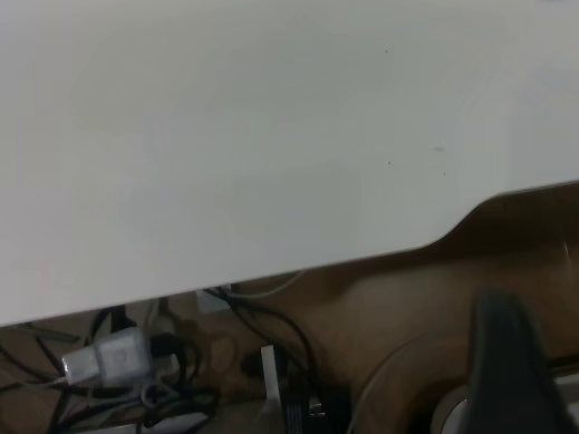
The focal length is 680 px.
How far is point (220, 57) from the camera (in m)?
0.454
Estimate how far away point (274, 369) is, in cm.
120.5
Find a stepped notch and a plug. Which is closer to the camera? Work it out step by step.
Stepped notch: at (456, 225), depth ≈ 44.2 cm
Plug: at (113, 359), depth ≈ 115.2 cm
Depths: 44.2 < 115.2
Answer: stepped notch
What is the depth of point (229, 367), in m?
1.203
